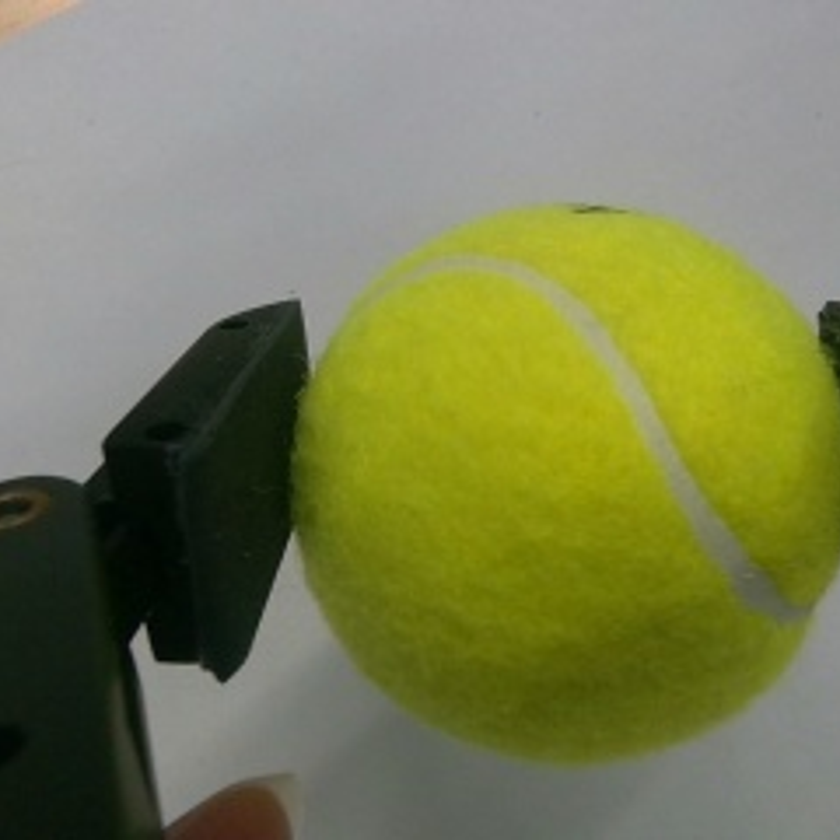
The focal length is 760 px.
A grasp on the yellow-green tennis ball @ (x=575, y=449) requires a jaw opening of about 0.07 m.
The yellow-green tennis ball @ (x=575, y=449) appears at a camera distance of 0.08 m.
